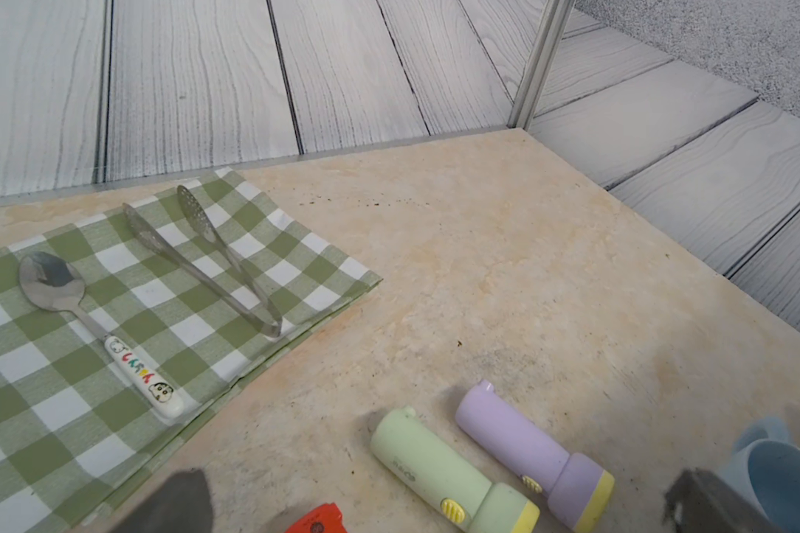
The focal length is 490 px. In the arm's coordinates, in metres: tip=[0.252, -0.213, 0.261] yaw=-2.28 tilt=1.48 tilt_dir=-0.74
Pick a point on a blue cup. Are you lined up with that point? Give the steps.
Blue cup: at (797, 494)
Where the gripper would land if lowered vertically: below the picture
Offset right in the picture ≈ 0.326 m
Offset up in the picture ≈ 0.142 m
Picture right, in the arm's axes = (cos(yaw), sin(yaw)) = (cos(-2.28), sin(-2.28)) = (-0.651, -0.759)
Picture up, in the arm's axes = (-sin(yaw), cos(yaw)) = (0.759, -0.651)
Move = offset right * picture right + offset up * picture up = 0.326 * (-0.651, -0.759) + 0.142 * (0.759, -0.651) = (-0.104, -0.340) m
Goal = tip + move = (0.252, -0.213) + (-0.104, -0.340) = (0.148, -0.553) m
Distance to move = sqrt((-0.104)^2 + (-0.340)^2) = 0.356 m
Lined up (within 0.02 m)? 0.356 >= 0.02, so no
